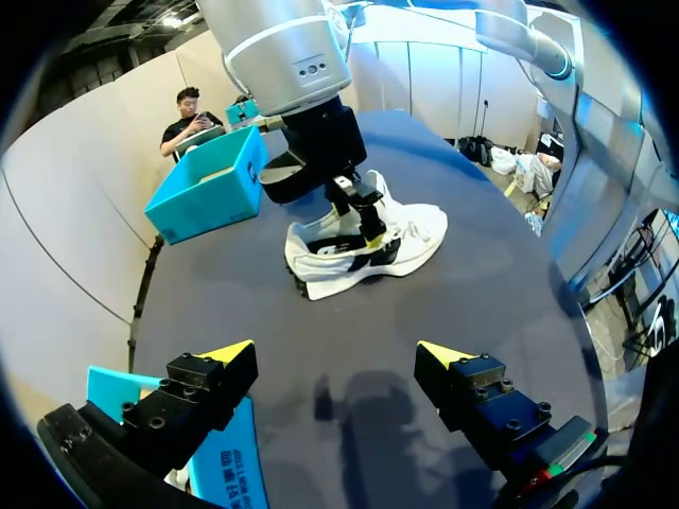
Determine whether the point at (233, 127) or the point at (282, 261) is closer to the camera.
the point at (282, 261)
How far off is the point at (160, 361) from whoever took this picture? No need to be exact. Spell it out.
twelve inches
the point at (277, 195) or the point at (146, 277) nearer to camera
the point at (277, 195)
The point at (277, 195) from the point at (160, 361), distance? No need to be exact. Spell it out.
sixteen inches
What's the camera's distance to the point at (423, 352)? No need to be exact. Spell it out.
four inches
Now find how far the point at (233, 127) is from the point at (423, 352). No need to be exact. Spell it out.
eighty-one inches
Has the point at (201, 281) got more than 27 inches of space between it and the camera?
no
